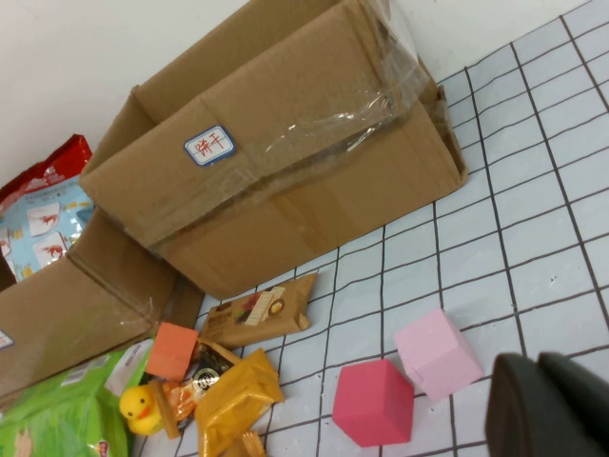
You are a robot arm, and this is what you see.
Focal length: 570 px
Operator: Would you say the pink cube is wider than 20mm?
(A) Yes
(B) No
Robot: (A) Yes
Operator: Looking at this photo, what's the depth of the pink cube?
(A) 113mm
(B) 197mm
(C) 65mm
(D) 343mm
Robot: (D) 343mm
